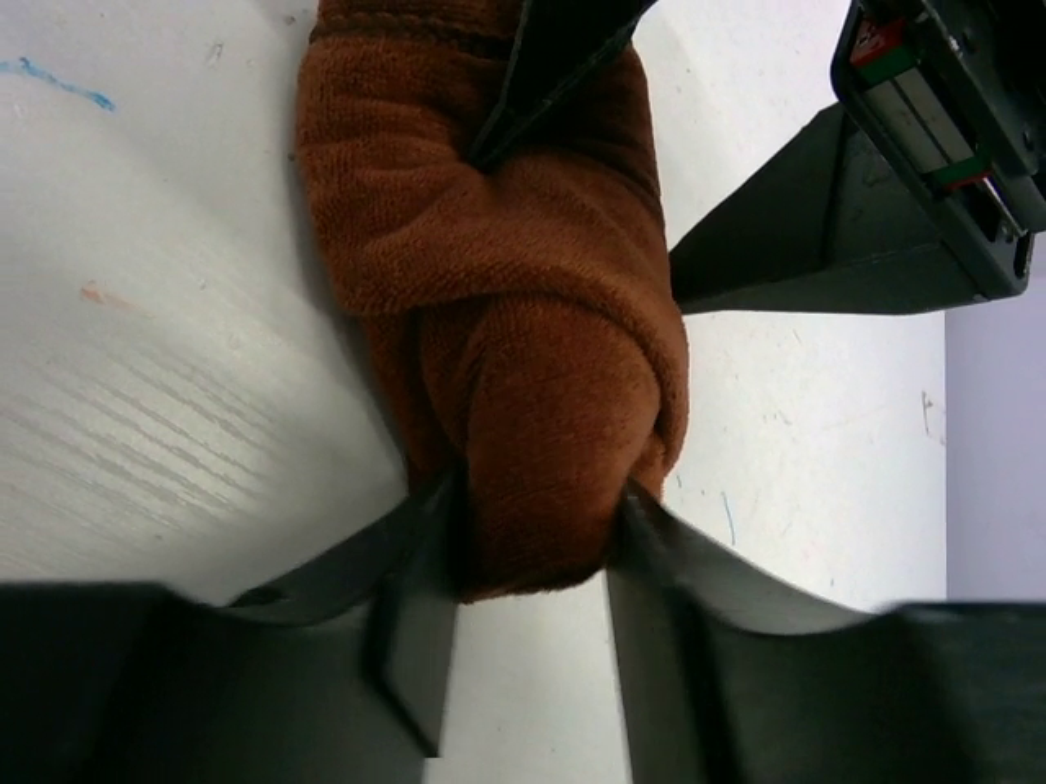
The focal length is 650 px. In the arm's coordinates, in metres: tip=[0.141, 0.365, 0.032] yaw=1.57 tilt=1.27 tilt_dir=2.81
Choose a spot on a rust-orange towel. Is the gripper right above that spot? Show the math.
Rust-orange towel: at (510, 298)
Going straight down, the gripper lands at: (530, 479)
Offset right in the image: about -0.028 m
Offset up in the image: about 0.030 m
Image right, in the arm's axes = (cos(yaw), sin(yaw)) = (cos(1.57), sin(1.57)) = (0.001, 1.000)
Image up, in the arm's axes = (-sin(yaw), cos(yaw)) = (-1.000, 0.001)
Move = offset right * image right + offset up * image up = -0.028 * (0.001, 1.000) + 0.030 * (-1.000, 0.001) = (-0.030, -0.028) m
Goal = tip + move = (0.141, 0.365) + (-0.030, -0.028) = (0.111, 0.337) m
Distance to move = sqrt((-0.030)^2 + (-0.028)^2) = 0.041 m
Lined up (within 0.02 m)? 0.041 >= 0.02, so no
